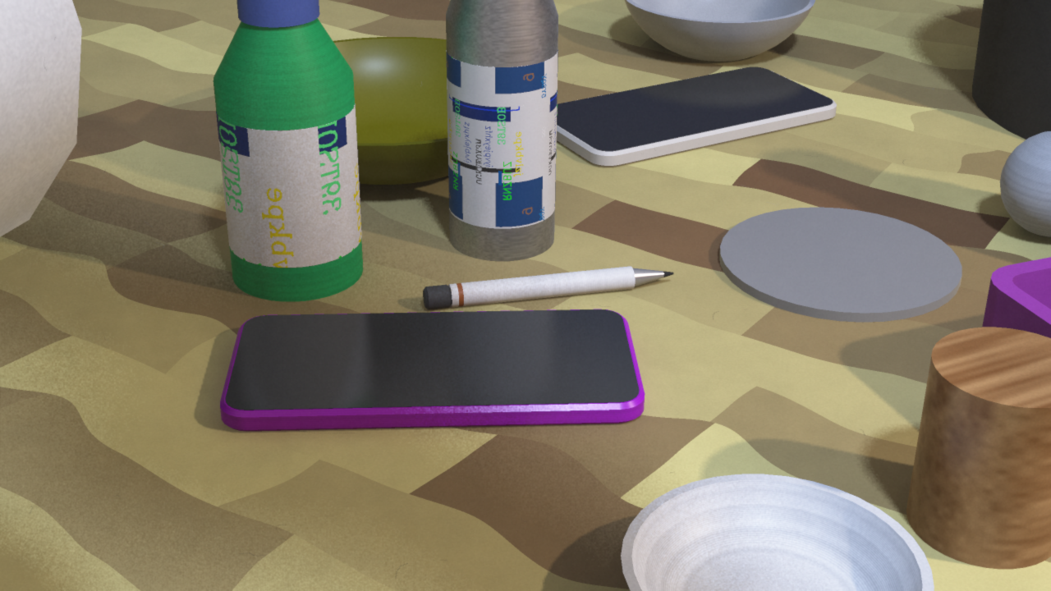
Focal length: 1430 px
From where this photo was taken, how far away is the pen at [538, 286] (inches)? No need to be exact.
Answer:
22 inches
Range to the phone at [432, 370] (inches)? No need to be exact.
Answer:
20 inches
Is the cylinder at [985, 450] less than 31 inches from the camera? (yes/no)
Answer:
yes
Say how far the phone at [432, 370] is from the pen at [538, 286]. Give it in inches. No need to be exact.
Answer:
3 inches
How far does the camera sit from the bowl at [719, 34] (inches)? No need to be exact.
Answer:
31 inches
